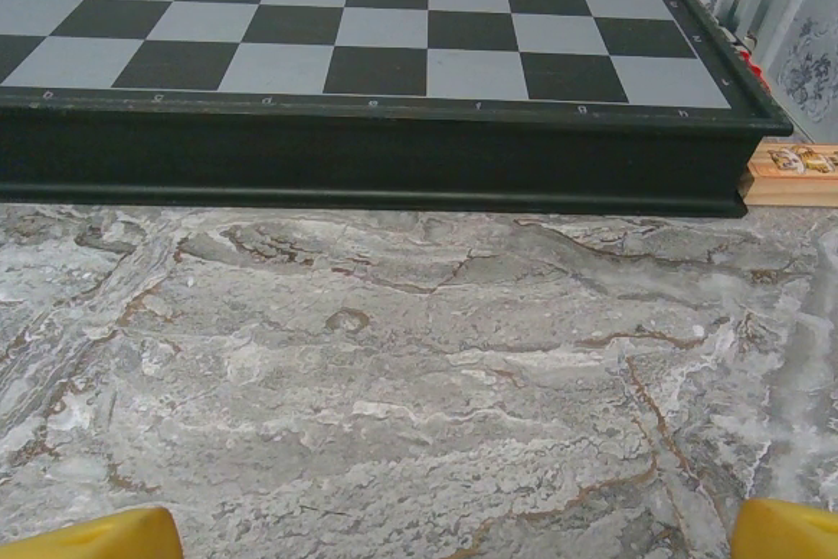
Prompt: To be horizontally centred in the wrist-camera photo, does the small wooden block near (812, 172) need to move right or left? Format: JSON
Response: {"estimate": "left"}

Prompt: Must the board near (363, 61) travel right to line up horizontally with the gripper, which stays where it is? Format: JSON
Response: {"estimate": true}

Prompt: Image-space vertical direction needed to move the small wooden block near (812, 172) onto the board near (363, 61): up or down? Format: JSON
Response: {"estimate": "up"}

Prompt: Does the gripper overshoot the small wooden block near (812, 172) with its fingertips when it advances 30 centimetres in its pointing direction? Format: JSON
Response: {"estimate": true}

